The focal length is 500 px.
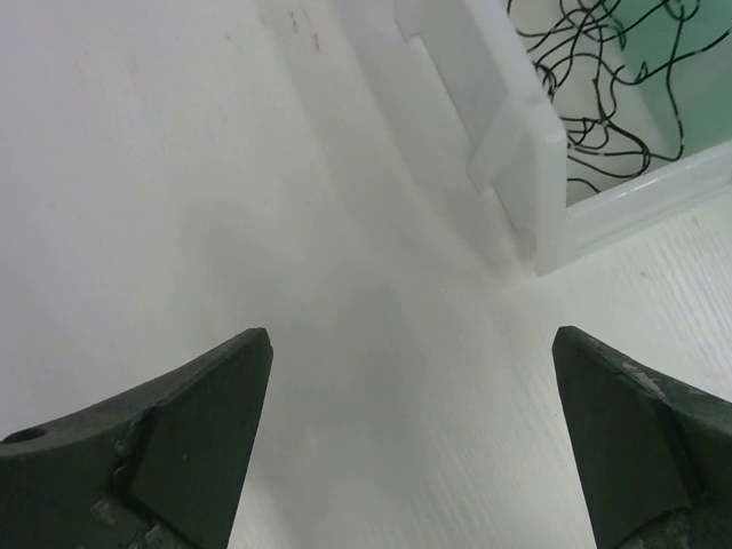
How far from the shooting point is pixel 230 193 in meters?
0.24

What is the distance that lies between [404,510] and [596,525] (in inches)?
4.59

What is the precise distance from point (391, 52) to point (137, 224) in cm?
15.1

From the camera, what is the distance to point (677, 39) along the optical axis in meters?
0.22

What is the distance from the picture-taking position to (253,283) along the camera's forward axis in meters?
0.23

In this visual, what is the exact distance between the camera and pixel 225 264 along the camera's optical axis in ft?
0.77

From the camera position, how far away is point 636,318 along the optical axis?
23.0cm

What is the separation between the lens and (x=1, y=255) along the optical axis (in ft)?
0.77

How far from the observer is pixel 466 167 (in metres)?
0.24

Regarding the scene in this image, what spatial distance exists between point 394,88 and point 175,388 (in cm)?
19.9

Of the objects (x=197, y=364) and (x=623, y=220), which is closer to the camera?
(x=197, y=364)

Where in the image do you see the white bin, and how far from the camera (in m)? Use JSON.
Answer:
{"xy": [543, 172], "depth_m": 0.174}

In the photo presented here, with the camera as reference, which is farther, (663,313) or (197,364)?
(663,313)

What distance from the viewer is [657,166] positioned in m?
0.24

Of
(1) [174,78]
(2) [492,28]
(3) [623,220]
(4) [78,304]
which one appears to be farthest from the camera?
(1) [174,78]

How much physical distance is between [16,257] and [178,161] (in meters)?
0.08

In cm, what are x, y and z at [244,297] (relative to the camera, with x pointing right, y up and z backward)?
(-5.5, -1.1, -23.1)

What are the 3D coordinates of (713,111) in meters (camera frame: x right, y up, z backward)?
(0.162, 0.076, -0.214)
